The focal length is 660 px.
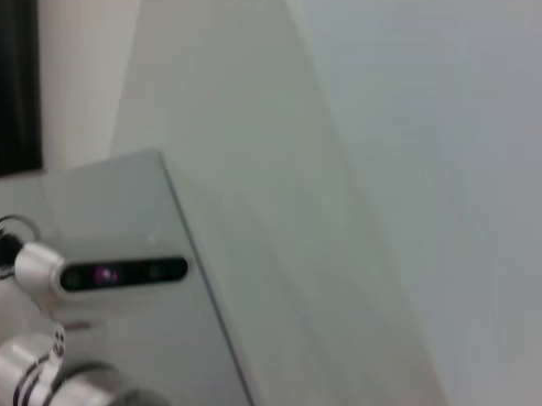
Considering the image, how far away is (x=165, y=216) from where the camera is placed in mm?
1618

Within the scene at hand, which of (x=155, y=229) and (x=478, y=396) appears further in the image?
(x=155, y=229)

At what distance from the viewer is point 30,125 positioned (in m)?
2.93

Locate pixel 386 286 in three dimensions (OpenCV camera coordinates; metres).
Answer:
(0.173, 0.126, 0.989)

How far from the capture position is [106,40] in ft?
5.93

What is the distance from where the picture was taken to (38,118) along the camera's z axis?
9.316ft

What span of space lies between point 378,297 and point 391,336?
62mm

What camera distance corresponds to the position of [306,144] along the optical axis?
1069mm

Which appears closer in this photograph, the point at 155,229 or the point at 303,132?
the point at 303,132

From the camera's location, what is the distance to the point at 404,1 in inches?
26.25

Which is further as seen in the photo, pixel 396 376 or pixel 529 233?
pixel 396 376

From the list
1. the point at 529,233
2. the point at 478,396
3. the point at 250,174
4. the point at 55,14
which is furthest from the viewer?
the point at 55,14

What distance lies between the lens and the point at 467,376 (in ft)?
2.40

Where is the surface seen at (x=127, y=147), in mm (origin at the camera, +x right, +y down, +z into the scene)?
(-397, -152, 1881)

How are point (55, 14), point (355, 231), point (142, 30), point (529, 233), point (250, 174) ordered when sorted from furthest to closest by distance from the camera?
1. point (55, 14)
2. point (142, 30)
3. point (250, 174)
4. point (355, 231)
5. point (529, 233)

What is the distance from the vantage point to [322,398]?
1256 millimetres

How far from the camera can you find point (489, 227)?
63.9 cm

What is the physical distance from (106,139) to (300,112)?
1108mm

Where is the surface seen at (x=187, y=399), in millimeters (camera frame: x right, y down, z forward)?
(-189, 450, 1525)

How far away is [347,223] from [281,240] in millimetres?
230

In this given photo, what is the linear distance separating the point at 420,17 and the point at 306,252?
58.6 cm

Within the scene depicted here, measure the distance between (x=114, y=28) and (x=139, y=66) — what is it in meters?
0.17

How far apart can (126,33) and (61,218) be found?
18.81 inches
